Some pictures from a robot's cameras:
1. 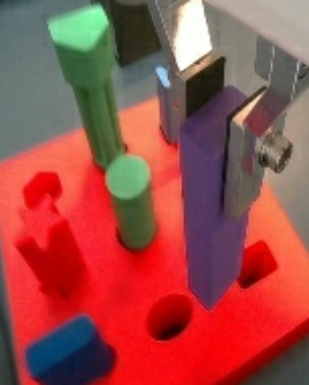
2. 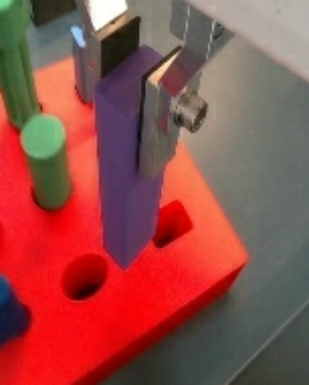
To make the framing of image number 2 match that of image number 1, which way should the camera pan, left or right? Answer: Left
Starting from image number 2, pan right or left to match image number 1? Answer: Left
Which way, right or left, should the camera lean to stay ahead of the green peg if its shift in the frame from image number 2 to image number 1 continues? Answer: Right
